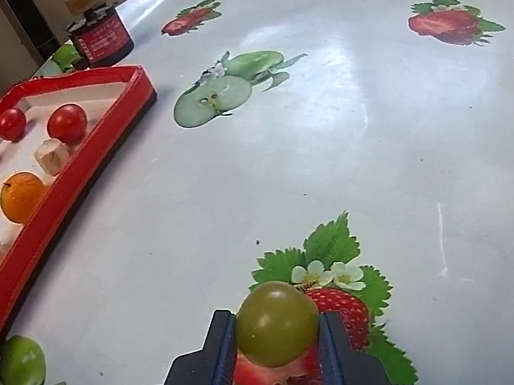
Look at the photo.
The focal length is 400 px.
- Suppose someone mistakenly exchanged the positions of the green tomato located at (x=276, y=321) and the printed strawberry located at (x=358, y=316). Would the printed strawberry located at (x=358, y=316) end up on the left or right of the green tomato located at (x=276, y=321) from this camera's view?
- left
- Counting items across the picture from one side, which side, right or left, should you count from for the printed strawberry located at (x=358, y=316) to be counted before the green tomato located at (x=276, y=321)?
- right
